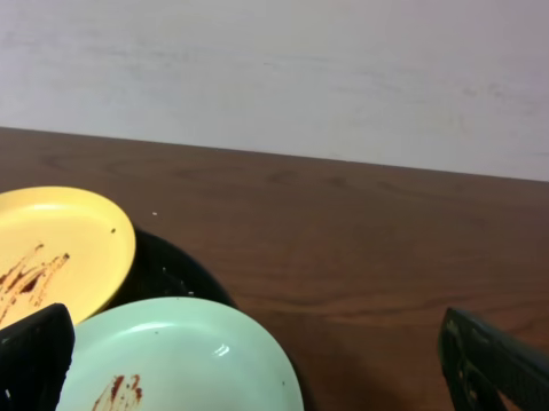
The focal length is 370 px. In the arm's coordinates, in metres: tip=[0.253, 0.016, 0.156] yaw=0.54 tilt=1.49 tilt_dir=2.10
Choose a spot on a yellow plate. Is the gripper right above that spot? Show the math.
Yellow plate: at (2, 268)
Going straight down, the gripper lands: below the image
Error right in the image ~ -0.207 m
Error up in the image ~ 0.181 m
Image right, in the arm's axes = (cos(yaw), sin(yaw)) = (cos(0.54), sin(0.54)) = (0.858, 0.514)
Image up, in the arm's axes = (-sin(yaw), cos(yaw)) = (-0.514, 0.858)
Move = error right * image right + error up * image up = -0.207 * (0.858, 0.514) + 0.181 * (-0.514, 0.858) = (-0.271, 0.049) m
Goal = tip + move = (0.253, 0.016) + (-0.271, 0.049) = (-0.018, 0.065) m
Length of the move = sqrt((-0.271)**2 + 0.049**2) = 0.275 m
Lined up (within 0.02 m)? 0.275 >= 0.02, so no
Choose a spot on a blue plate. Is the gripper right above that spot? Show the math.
Blue plate: at (186, 354)
Going straight down, the gripper lands: below the image
Error right in the image ~ -0.041 m
Error up in the image ~ 0.109 m
Image right, in the arm's axes = (cos(yaw), sin(yaw)) = (cos(0.54), sin(0.54)) = (0.858, 0.514)
Image up, in the arm's axes = (-sin(yaw), cos(yaw)) = (-0.514, 0.858)
Move = error right * image right + error up * image up = -0.041 * (0.858, 0.514) + 0.109 * (-0.514, 0.858) = (-0.091, 0.072) m
Goal = tip + move = (0.253, 0.016) + (-0.091, 0.072) = (0.162, 0.088) m
Length of the move = sqrt((-0.091)**2 + 0.072**2) = 0.116 m
Lined up (within 0.02 m)? 0.116 >= 0.02, so no
